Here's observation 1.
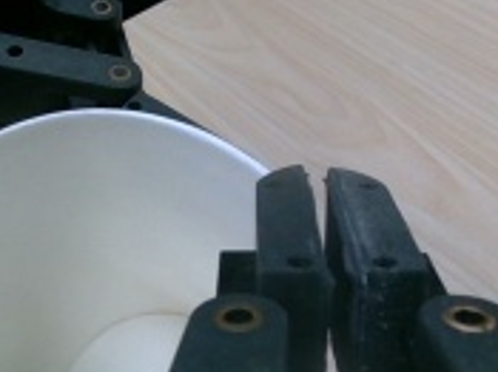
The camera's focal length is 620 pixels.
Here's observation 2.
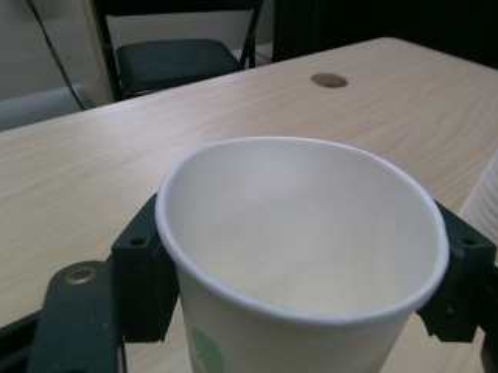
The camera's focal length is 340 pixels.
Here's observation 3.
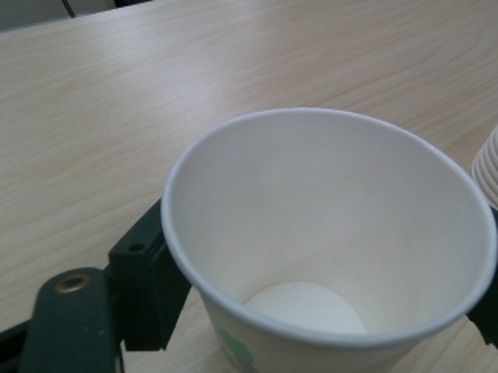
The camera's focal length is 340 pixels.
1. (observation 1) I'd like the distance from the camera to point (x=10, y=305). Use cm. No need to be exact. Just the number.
11
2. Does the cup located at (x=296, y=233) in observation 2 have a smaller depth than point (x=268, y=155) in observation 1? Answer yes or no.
yes
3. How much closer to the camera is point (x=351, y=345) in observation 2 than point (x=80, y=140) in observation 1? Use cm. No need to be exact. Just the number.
5
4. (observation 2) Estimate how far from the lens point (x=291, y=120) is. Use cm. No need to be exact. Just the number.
36
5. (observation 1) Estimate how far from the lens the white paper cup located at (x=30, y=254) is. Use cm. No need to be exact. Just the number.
11
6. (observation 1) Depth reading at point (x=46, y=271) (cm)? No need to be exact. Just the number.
12
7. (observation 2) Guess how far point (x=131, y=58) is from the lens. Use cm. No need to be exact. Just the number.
110
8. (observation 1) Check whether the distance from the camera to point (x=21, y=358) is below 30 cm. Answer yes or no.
yes
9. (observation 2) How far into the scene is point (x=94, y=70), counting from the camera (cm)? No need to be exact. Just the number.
140
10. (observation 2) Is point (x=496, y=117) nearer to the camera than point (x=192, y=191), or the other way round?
point (x=192, y=191)
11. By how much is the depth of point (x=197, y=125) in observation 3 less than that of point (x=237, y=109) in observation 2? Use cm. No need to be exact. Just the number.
16
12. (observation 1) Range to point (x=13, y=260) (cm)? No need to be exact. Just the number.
11
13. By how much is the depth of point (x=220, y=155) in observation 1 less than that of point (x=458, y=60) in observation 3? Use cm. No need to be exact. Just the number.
17
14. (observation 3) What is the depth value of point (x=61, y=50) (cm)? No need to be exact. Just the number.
28
